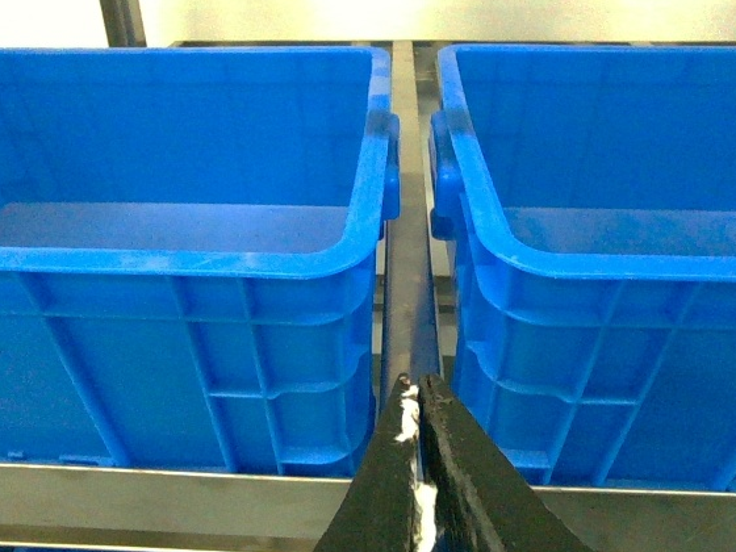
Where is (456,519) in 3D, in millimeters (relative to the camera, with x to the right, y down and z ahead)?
(13, 37, 79)

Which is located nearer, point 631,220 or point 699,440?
point 699,440

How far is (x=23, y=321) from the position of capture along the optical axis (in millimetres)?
230

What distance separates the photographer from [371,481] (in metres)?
0.072

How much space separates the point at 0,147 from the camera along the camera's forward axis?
51.4cm

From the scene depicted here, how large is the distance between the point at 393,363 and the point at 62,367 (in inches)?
6.91

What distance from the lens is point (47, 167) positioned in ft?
1.731

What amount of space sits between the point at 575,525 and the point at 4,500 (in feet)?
1.131

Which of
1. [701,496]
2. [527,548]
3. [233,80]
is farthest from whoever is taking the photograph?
[233,80]

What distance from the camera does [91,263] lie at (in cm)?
20.7

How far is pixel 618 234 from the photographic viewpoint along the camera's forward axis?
49.7 cm

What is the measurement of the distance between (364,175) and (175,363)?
0.129 metres

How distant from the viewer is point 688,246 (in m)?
0.483

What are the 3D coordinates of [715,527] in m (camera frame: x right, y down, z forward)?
(0.199, 0.145, 0.300)

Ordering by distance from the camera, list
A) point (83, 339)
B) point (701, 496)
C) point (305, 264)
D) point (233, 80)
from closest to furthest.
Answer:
point (305, 264)
point (83, 339)
point (701, 496)
point (233, 80)

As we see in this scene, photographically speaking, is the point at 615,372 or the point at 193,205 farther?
the point at 193,205

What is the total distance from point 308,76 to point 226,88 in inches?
2.97

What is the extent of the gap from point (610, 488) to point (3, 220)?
0.583 m

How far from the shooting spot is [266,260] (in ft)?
0.682

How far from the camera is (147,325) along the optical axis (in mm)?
228

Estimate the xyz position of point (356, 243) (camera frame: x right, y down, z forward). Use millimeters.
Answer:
(-5, -13, 218)

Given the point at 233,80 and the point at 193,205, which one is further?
the point at 193,205

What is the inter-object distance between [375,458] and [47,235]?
54.2cm
